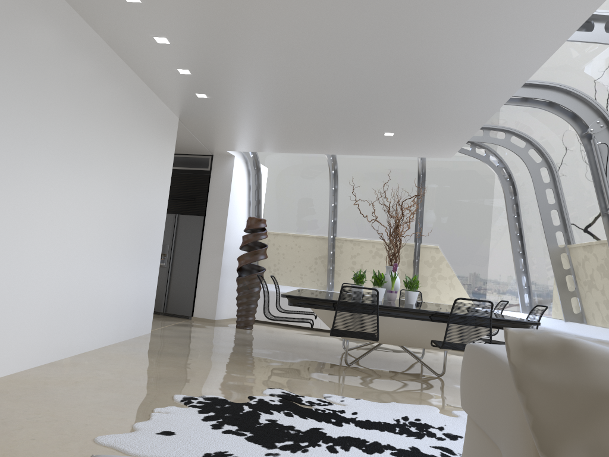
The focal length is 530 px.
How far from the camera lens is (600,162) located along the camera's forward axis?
5470mm

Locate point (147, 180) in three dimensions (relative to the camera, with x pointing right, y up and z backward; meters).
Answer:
(-1.87, 0.57, -6.27)

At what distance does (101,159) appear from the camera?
5046mm

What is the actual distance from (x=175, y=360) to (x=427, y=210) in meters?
5.48

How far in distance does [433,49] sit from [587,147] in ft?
8.01

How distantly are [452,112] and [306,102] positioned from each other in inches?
63.6

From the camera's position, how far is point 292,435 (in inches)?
123

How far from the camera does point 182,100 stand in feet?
20.9

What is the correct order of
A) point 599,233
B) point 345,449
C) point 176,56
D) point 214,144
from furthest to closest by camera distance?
1. point 214,144
2. point 599,233
3. point 176,56
4. point 345,449

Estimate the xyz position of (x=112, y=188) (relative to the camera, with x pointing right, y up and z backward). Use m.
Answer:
(-1.95, 0.40, -5.33)

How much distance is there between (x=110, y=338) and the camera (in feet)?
18.6

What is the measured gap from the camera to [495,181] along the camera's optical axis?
344 inches

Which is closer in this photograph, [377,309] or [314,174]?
[377,309]

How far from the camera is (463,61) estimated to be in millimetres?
4474

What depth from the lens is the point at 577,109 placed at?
5581 mm

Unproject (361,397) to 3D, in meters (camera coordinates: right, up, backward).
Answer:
(0.48, -1.41, -4.41)

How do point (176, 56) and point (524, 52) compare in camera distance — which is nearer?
point (524, 52)

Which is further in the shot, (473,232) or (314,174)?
(314,174)

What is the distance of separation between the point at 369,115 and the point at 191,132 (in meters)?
3.03

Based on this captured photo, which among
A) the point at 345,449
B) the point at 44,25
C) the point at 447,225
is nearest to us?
the point at 345,449

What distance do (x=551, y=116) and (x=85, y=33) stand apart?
204 inches

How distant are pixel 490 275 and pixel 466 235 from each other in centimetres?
80

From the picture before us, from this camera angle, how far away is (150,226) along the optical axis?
654 cm
